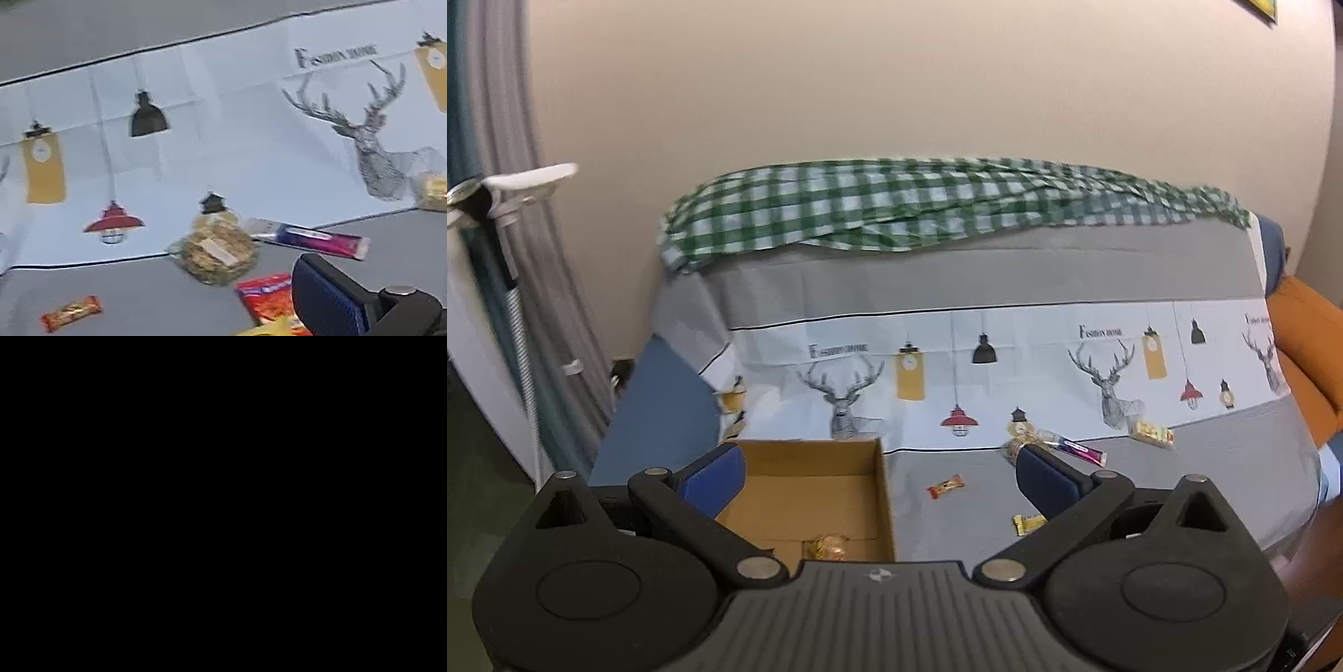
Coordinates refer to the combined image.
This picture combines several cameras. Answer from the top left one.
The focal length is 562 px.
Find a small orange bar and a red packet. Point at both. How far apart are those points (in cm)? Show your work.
Small orange bar: at (72, 312), depth ≈ 59.5 cm
Red packet: at (268, 300), depth ≈ 56.2 cm
Difference across the image ≈ 21.2 cm
Depth difference = 59.5 − 56.2 = 3.3 cm
Total distance = √(difference across the image² + depth difference²) = √(21.2² + 3.3²) = 21.5 cm
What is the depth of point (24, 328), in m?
0.594
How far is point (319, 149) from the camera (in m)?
0.727
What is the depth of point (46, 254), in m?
0.707
